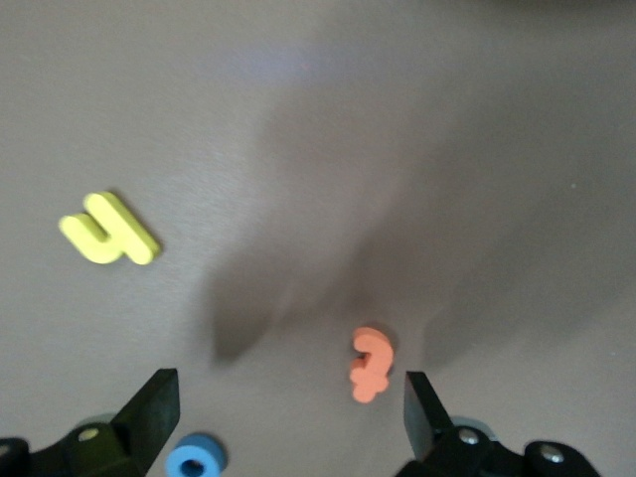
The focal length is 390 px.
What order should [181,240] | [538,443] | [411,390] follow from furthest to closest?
[181,240] → [411,390] → [538,443]

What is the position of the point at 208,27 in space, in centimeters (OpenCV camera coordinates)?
(-4.2, -7.9, 14.2)

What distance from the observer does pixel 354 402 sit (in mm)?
170

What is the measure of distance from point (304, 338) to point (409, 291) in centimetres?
4.9

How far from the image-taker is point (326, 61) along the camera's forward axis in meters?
0.14

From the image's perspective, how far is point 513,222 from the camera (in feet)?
0.50

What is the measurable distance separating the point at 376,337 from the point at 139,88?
0.14m

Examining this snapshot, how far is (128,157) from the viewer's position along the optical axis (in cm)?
15.3

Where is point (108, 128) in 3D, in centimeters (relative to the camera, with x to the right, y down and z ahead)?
(-8.4, -4.4, 15.1)

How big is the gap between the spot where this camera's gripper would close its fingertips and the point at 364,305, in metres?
0.04

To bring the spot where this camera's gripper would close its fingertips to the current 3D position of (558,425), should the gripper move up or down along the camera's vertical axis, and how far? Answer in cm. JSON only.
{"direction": "down", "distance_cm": 2.2}

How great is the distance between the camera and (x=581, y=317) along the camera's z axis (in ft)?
0.52

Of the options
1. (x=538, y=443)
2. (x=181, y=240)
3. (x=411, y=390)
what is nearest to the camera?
(x=538, y=443)

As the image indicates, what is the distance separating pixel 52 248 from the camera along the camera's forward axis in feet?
0.53

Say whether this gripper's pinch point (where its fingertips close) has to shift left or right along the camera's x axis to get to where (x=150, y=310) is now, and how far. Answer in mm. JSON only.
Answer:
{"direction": "left", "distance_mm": 63}

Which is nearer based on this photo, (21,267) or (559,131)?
(559,131)

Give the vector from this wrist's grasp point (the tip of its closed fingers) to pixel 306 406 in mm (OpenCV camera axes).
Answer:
(5, 15, 8)

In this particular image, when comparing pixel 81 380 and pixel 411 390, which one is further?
pixel 81 380

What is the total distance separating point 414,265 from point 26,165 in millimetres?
164

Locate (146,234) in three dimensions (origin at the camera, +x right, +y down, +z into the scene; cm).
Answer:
(-7.1, -0.2, 15.7)

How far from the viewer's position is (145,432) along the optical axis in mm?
120

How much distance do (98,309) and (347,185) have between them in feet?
0.40

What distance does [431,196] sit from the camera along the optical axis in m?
0.15

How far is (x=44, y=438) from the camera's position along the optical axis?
0.18 meters

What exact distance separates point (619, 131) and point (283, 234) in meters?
0.13

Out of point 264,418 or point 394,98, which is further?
point 264,418

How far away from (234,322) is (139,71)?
107mm
